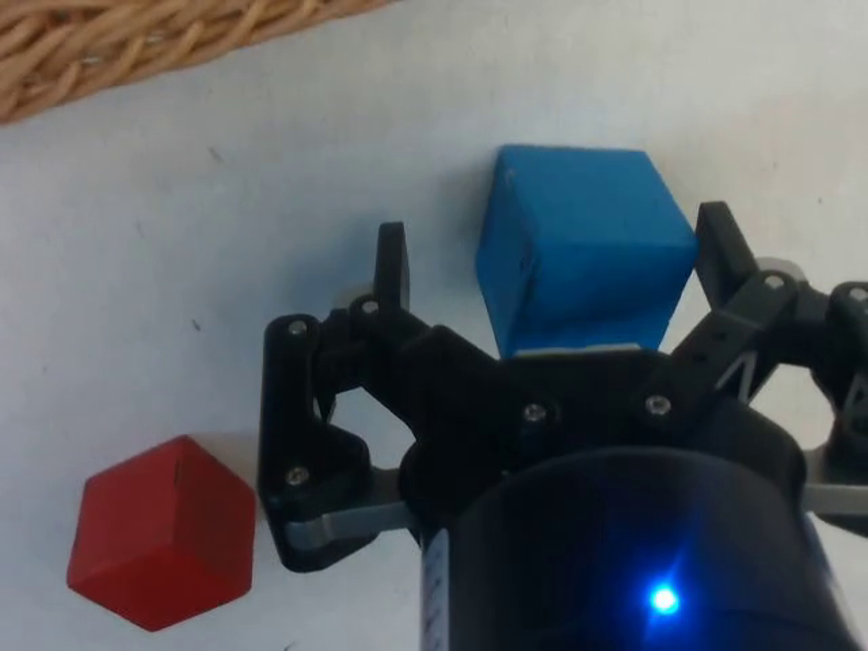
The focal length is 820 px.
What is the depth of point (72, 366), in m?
0.296
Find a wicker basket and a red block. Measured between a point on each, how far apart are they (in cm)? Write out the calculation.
Wicker basket: pixel (68, 50), depth ≈ 15.6 cm
Red block: pixel (167, 521), depth ≈ 30.1 cm
Difference across the image ≈ 12.3 cm
Depth difference = 30.1 − 15.6 = 14.5 cm
Straight-line distance = √(difference across the image² + depth difference²) = √(12.3² + 14.5²) = 19.0 cm
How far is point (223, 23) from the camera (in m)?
0.157
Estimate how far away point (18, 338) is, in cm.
28.3
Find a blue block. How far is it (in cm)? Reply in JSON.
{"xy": [586, 257], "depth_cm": 22.3}
